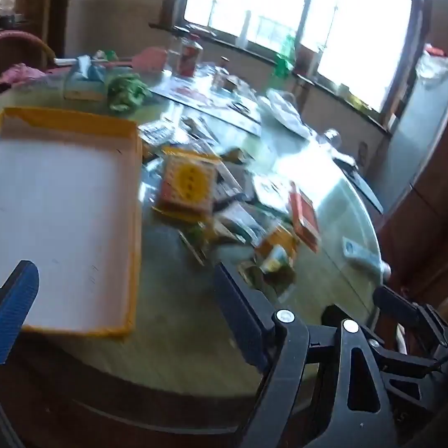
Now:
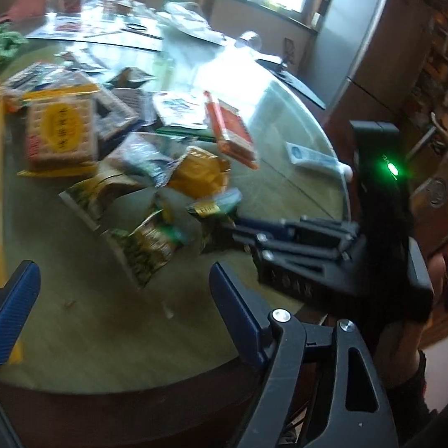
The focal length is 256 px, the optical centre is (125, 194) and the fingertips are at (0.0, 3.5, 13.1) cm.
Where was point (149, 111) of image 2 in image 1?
[250, 188]
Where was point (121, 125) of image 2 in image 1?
[229, 194]
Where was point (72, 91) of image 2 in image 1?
[199, 156]
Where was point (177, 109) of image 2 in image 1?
[269, 192]
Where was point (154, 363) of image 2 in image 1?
[211, 378]
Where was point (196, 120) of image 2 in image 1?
[281, 203]
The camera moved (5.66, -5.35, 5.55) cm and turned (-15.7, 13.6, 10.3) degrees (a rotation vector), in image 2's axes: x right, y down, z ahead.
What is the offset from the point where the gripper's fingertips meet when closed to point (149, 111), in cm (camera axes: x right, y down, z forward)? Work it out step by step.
In image 1: (250, 188)
Lens distortion: too large to triangulate
Depth ≈ 31.1 cm
Right of the camera ≈ 3.1 cm
Down from the camera ≈ -10.4 cm
From the fingertips = (right, down, depth) - fingertips = (3.1, -10.4, 31.1) - (0.0, 3.5, 13.1) = (3.1, -13.9, 18.0) cm
If I closed now, would that point be between the fingertips? no
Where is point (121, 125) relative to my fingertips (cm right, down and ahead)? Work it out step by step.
In image 1: (229, 194)
Lens distortion: too large to triangulate
Depth ≈ 27.8 cm
Right of the camera = (x - centre x) * depth / focal length = (121 - 125) * 27.8 / 256 = -0.4 cm
Down from the camera = (y - centre y) * depth / focal length = (125 - 194) * 27.8 / 256 = -7.5 cm
From the fingertips = (right, down, depth) - fingertips = (-0.4, -7.5, 27.8) - (0.0, 3.5, 13.1) = (-0.4, -11.0, 14.7) cm
If I closed now, would that point be between the fingertips? no
